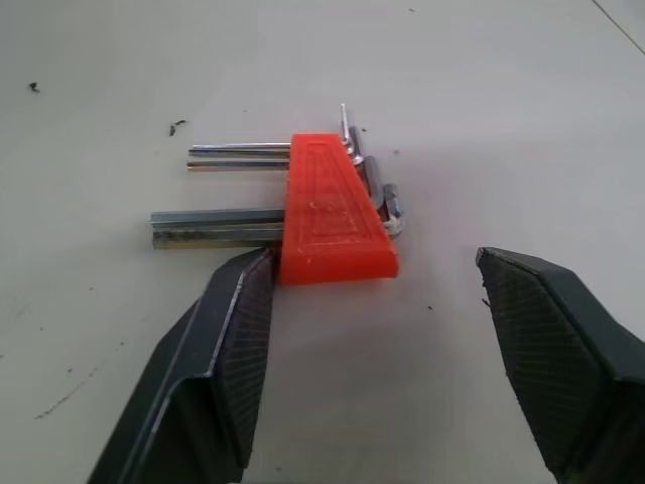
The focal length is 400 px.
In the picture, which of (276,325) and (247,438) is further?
(276,325)

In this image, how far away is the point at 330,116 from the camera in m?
0.13

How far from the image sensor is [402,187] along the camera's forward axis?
124mm

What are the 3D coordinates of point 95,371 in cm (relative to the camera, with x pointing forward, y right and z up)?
(8.7, -4.9, -2.9)

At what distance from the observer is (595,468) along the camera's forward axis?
0.06m

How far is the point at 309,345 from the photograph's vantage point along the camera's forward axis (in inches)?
3.73

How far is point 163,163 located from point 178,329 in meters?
0.06

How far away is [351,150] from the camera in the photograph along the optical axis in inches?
4.94

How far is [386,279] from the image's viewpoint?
0.355 ft

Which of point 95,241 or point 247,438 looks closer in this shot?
point 247,438

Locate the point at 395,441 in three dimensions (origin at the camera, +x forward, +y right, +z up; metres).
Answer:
(0.084, 0.016, -0.042)

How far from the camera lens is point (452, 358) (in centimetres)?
9.6

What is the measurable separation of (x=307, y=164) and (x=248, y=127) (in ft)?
0.09

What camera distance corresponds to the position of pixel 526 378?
0.250 feet

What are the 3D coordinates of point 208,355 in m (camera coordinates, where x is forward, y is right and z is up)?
(0.060, -0.017, -0.017)

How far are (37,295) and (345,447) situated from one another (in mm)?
78

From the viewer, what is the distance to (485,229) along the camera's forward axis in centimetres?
12.0

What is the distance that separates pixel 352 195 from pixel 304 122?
39mm

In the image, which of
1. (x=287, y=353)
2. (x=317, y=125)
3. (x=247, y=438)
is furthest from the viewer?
(x=317, y=125)

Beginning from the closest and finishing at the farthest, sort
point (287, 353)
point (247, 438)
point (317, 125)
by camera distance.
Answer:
point (247, 438) → point (287, 353) → point (317, 125)

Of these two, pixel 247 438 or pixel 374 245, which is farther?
pixel 374 245

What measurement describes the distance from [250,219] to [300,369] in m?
0.04

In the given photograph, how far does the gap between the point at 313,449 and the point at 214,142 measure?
0.09 meters
